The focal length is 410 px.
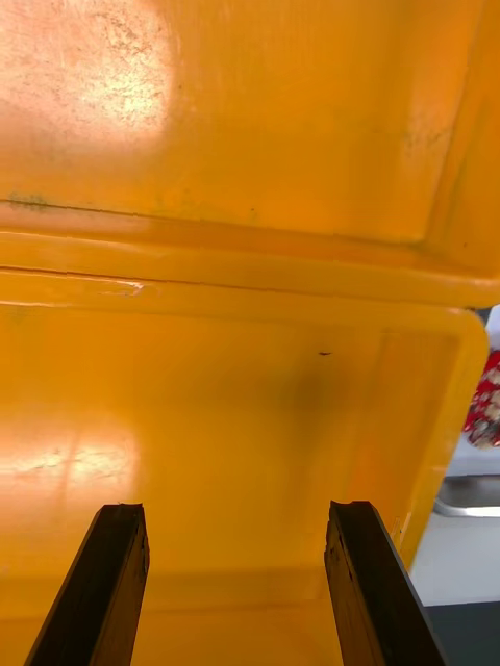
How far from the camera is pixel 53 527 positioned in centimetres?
27.5

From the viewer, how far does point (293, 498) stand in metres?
0.304

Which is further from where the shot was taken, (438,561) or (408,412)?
(438,561)

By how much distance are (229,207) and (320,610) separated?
316mm

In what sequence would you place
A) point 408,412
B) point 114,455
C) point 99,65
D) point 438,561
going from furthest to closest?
1. point 438,561
2. point 114,455
3. point 408,412
4. point 99,65

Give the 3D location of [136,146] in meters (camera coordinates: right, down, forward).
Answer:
(-0.053, -0.091, 0.208)

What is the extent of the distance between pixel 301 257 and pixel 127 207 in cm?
10.2

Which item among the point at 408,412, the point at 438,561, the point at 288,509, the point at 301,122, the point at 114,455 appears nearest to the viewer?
the point at 301,122

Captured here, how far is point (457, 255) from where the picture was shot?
0.730ft

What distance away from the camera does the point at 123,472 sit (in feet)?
0.887

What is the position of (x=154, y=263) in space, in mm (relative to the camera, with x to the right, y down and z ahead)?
(-34, -24, 163)

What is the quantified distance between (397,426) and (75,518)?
0.726ft

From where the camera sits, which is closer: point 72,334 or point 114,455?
point 72,334

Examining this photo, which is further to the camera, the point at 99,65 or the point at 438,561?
the point at 438,561

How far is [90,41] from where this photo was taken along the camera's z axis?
0.189 meters

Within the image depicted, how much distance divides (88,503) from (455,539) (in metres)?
0.301

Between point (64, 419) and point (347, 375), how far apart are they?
184mm

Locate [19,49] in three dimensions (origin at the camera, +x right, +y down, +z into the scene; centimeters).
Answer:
(-10.1, -12.6, 18.6)

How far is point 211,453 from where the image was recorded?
0.278m

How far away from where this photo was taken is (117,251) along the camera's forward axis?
0.159 metres

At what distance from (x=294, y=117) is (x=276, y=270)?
3.89 inches

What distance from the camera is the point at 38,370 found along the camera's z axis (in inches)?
9.37

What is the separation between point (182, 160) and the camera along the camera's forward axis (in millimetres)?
214
